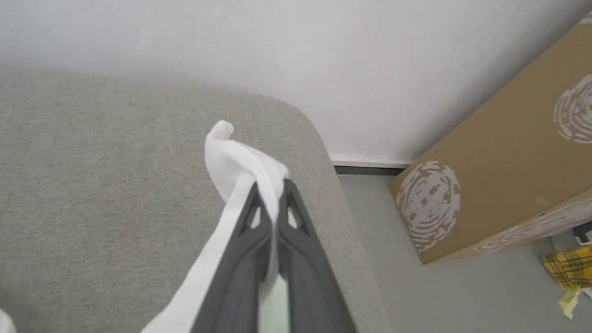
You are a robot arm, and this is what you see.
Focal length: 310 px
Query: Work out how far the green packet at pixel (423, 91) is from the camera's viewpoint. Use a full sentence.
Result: There isn't a green packet in this view.
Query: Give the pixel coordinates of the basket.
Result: I don't see the basket anywhere in the frame.
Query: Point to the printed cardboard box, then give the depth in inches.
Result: (556, 110), 22.4 inches
